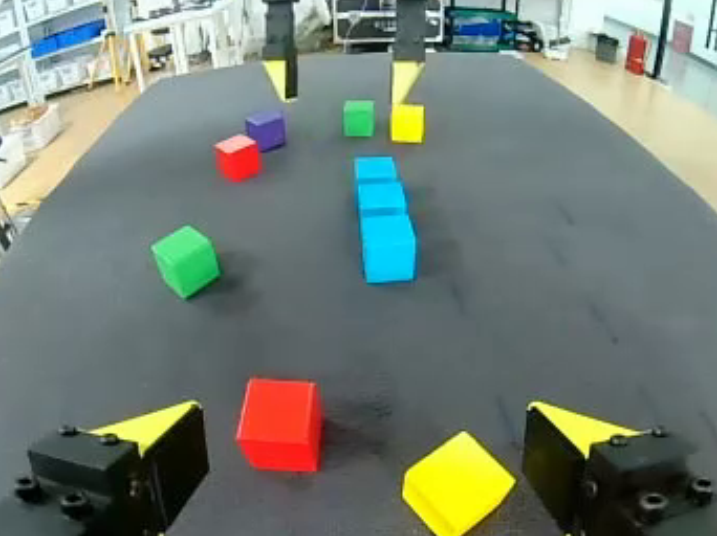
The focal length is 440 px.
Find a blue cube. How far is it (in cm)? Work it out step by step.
Location: (388, 233)
Edges: (387, 214), (391, 281)
Span in pixels = sqrt((391 - 387)**2 + (281 - 214)**2) = 67 px
Real span ~ 4.1 cm
Distance from the camera = focal length * real span / span in pixels = 440 * 4.1 / 67 = 26.9 cm
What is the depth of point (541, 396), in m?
0.207
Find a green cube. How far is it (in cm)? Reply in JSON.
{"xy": [187, 260], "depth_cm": 25.2}
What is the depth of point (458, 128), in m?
0.465
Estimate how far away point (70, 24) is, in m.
3.206
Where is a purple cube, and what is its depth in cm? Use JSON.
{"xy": [267, 128], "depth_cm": 41.5}
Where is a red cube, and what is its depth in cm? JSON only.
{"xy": [279, 411], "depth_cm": 17.0}
